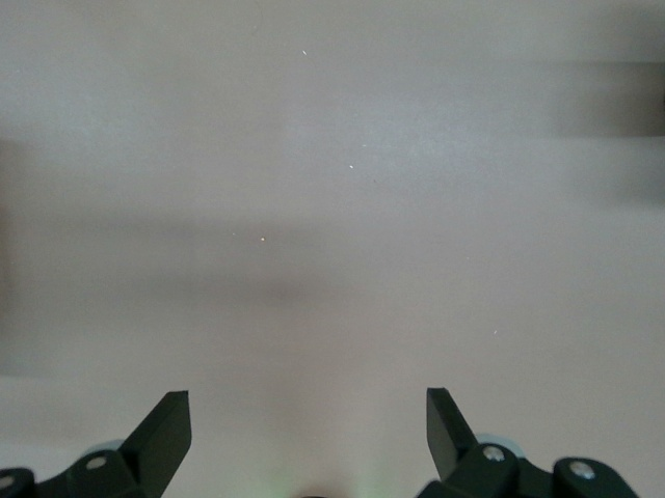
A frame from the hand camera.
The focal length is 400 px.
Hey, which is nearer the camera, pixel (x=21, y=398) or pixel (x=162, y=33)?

Pixel (x=162, y=33)

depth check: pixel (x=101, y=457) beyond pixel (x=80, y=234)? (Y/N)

N

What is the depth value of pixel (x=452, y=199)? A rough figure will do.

593 mm

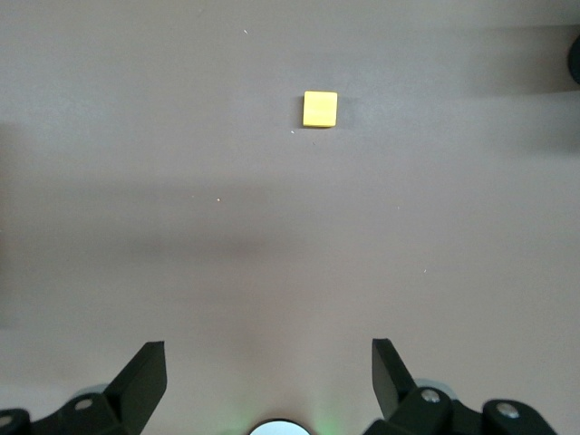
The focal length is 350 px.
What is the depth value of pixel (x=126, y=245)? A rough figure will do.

634 mm

